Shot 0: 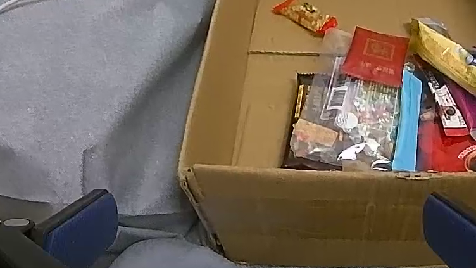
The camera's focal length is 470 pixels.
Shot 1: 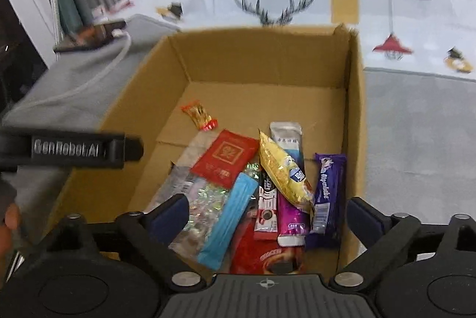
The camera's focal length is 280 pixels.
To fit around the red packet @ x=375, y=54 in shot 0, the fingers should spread 5.3 centimeters.
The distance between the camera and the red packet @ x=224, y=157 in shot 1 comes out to 31.7 centimeters.
